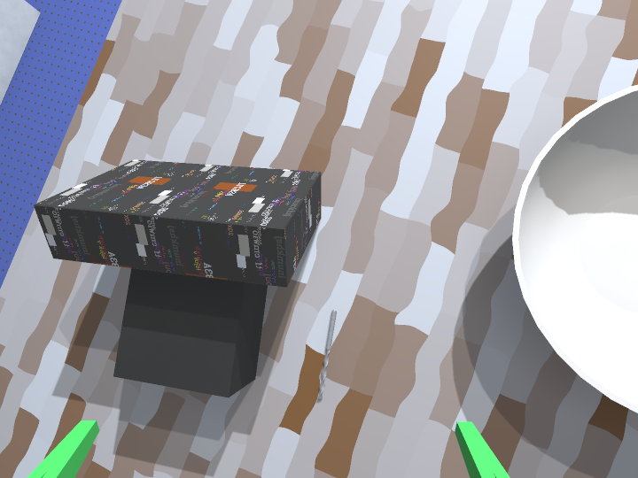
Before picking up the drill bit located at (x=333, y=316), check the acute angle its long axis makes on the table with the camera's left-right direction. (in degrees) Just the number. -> 80
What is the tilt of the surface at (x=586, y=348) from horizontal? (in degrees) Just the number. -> 49
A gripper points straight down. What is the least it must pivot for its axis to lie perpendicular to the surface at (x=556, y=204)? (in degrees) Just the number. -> 38
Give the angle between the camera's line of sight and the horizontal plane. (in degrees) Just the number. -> 78
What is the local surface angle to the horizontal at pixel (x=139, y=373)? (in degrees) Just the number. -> 0
